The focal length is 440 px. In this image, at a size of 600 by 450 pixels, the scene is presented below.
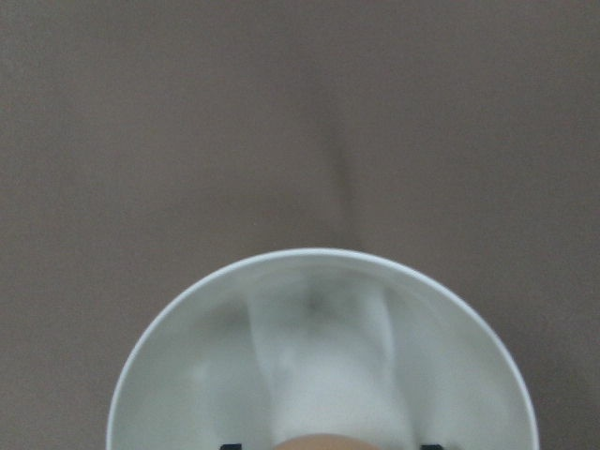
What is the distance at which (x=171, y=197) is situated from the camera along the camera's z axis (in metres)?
0.163

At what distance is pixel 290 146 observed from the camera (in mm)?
160

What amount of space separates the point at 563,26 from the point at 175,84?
0.139m

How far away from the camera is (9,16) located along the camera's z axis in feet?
0.524

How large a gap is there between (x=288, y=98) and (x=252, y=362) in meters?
0.098

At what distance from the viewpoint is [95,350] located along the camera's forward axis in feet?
0.559

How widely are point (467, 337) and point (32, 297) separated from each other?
16.4 centimetres

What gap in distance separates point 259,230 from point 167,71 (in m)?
0.067

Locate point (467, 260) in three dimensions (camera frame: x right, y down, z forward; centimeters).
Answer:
(6.1, 1.2, 16.1)

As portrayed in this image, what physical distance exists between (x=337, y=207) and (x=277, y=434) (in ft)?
0.292

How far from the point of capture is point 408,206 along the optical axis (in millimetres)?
160

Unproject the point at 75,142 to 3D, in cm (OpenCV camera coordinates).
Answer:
(-8.4, -3.2, 16.3)

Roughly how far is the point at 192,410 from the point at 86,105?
0.119 meters

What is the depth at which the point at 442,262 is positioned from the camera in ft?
0.528

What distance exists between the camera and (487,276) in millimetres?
161

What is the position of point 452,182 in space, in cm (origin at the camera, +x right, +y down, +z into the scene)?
(5.5, -1.6, 15.8)

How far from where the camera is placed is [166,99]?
0.160m

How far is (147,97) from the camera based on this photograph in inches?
6.31
